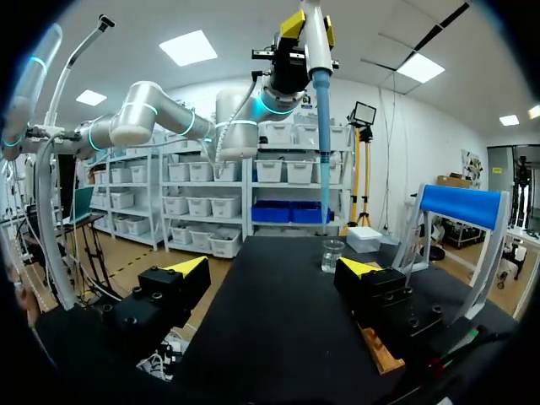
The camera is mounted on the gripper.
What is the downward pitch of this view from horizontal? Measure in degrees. 8
